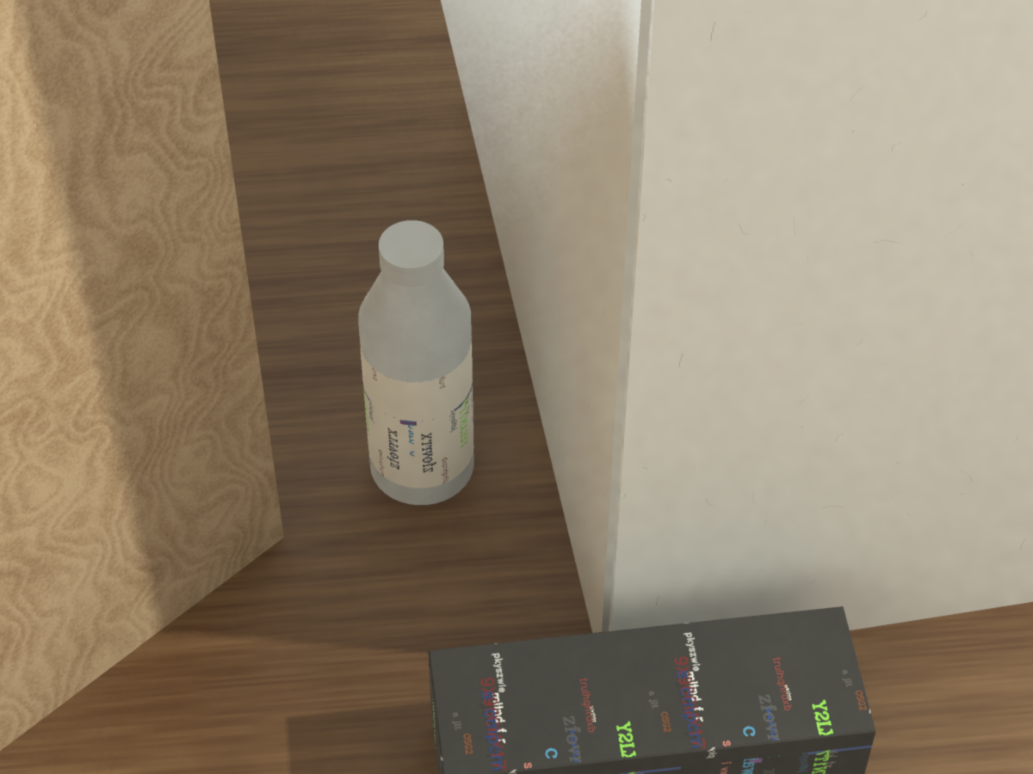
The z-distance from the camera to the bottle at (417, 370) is 1.055 m.
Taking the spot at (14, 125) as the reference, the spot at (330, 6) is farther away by 0.569 m.
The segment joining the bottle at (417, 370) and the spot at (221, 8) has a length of 0.417 m.
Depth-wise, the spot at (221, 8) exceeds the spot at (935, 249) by 0.502 m.
